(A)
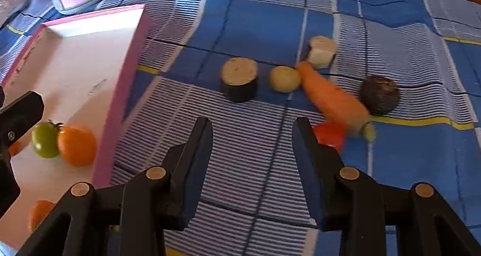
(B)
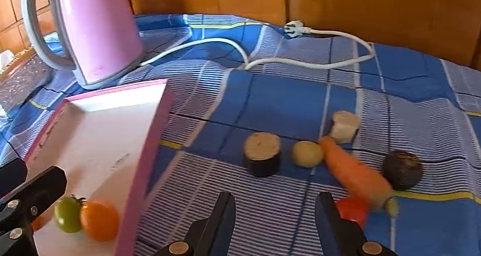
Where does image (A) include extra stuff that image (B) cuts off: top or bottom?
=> Bottom.
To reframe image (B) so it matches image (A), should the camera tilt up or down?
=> Down.
